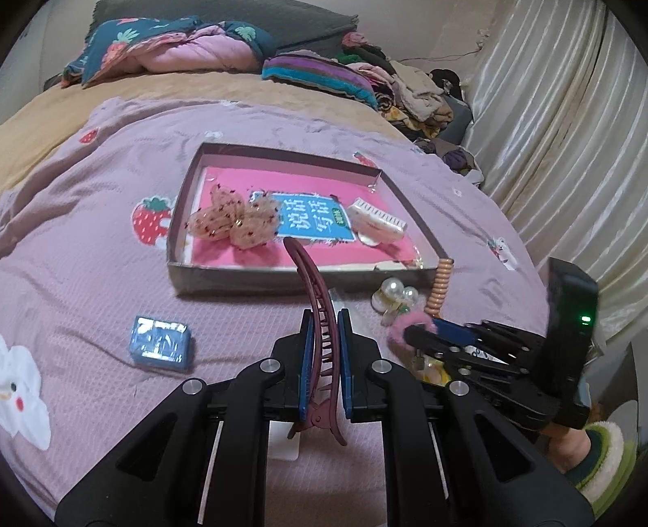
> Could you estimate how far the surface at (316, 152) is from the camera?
Estimated at 438 mm.
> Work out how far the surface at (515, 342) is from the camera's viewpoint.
Somewhere near 168 mm.
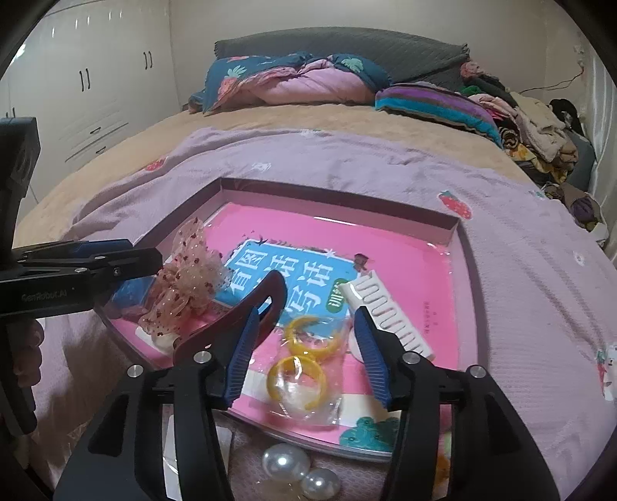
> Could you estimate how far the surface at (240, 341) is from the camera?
Estimated at 88 mm.
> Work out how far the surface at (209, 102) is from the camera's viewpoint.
Somewhere near 1014 mm.
